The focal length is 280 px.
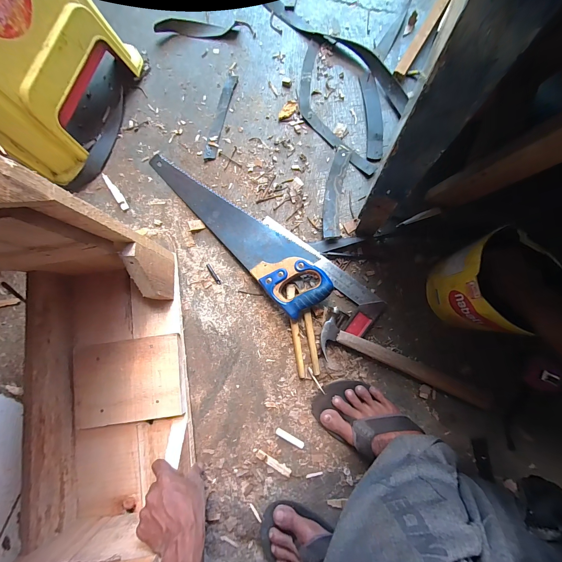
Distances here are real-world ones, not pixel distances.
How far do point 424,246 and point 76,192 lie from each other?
2.467ft

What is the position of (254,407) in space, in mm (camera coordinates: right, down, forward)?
(-53, 247, 539)

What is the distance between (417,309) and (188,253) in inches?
19.00

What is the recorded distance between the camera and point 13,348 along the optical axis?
0.592 metres

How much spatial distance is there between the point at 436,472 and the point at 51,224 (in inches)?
20.54

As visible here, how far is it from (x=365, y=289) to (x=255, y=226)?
0.255 meters

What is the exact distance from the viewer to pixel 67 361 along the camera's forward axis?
52.5 centimetres

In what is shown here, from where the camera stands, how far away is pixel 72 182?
0.592 meters

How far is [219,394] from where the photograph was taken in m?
0.548

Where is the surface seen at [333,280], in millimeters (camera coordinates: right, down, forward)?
(105, -1, 553)

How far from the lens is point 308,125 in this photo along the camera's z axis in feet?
1.988

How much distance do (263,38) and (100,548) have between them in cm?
102.5

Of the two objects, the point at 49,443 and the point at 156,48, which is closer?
the point at 49,443

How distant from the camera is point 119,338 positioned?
1.754ft

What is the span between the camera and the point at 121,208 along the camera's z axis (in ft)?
1.979

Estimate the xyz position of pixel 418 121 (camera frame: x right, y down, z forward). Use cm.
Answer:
(13.8, -16.0, 27.7)

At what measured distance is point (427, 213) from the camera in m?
0.559

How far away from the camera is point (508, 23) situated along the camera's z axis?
183mm

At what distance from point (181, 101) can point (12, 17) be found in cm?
28.2

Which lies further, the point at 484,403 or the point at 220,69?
the point at 220,69

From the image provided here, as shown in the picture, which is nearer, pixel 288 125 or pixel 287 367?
pixel 287 367
